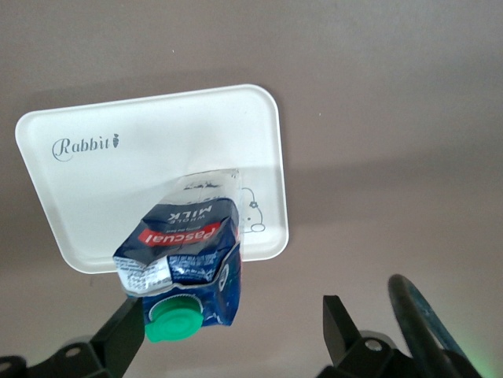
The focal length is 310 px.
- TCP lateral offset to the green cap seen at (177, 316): 3.4 cm to the left
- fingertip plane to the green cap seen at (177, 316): 1.4 cm
